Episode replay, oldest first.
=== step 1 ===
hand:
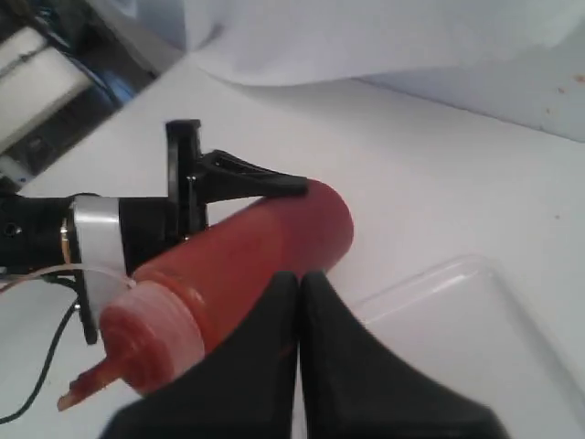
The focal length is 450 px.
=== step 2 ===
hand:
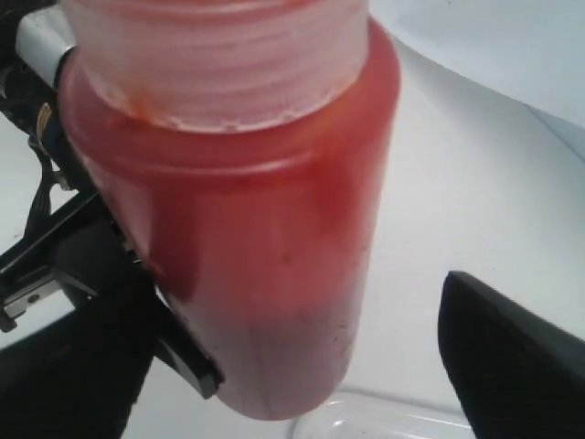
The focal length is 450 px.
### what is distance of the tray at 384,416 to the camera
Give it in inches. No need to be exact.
12

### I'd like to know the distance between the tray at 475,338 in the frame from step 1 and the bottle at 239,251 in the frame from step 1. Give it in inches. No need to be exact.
9

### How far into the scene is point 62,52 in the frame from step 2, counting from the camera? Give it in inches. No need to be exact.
7

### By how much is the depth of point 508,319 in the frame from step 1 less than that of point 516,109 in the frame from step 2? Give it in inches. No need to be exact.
8

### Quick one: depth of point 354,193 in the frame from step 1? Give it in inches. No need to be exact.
20

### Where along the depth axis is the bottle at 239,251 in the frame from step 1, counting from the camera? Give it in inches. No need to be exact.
9

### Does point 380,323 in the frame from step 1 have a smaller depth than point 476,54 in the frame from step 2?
Yes

